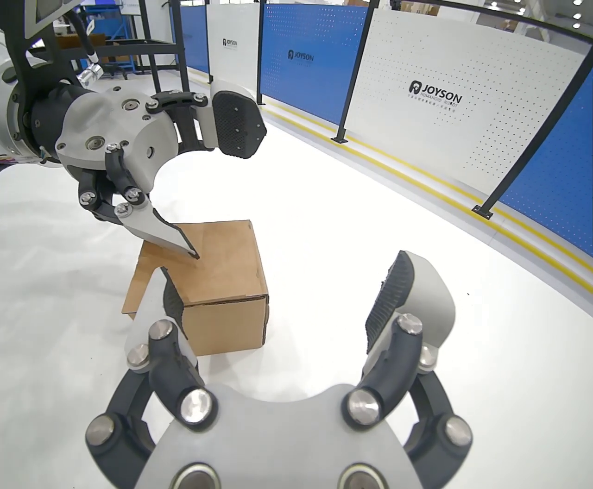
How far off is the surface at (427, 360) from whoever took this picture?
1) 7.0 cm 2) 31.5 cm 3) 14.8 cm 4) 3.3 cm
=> 1
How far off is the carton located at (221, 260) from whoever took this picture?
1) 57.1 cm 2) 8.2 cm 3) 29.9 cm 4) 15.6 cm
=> 4
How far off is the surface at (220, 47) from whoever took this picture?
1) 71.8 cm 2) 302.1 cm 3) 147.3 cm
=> 2
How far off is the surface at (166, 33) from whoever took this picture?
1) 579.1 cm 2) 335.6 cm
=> 2
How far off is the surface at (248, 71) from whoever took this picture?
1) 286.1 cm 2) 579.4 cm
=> 1
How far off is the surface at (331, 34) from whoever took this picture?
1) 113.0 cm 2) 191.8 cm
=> 2
